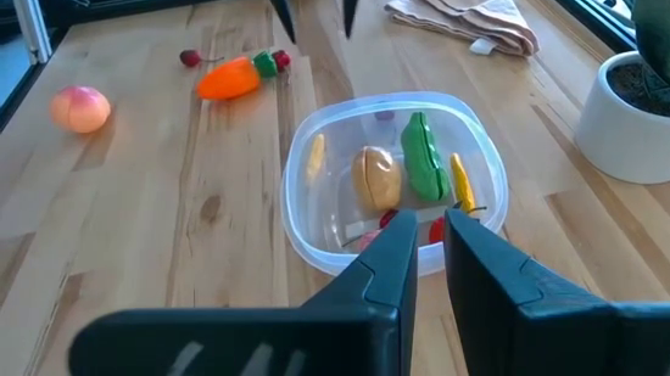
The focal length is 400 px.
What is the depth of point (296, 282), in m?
0.315
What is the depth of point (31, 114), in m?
0.487
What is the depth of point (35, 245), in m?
0.353
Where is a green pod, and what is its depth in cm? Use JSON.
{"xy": [429, 180], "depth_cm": 33.1}
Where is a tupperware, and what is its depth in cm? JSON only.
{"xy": [314, 217], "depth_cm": 34.5}
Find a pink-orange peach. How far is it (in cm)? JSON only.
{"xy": [79, 107], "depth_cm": 43.1}
